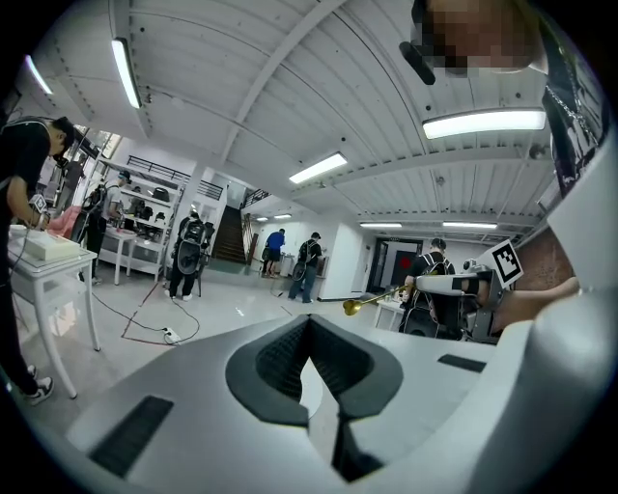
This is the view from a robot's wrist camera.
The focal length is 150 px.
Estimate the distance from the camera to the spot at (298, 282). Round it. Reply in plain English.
Relative to the camera, the spot at (298, 282) sits at a depth of 3.6 metres.
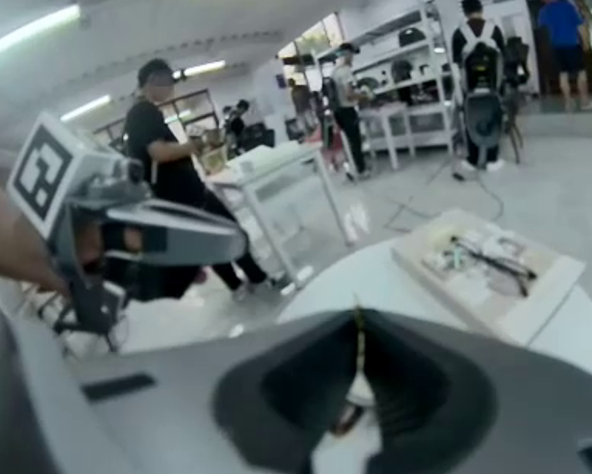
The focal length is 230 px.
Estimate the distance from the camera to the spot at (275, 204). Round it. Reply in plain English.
Relative to the camera, the spot at (275, 204) sits at a depth of 1.5 metres.
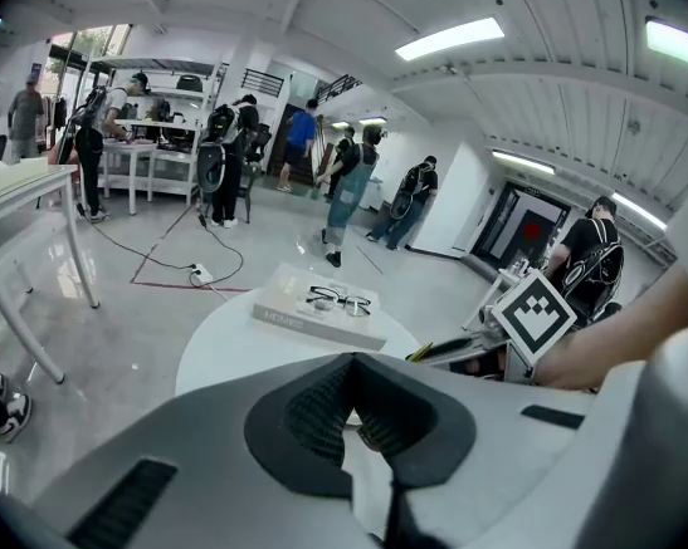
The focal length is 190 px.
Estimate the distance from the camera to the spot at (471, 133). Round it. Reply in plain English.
Relative to the camera, the spot at (471, 133) sits at a depth of 2.6 metres.
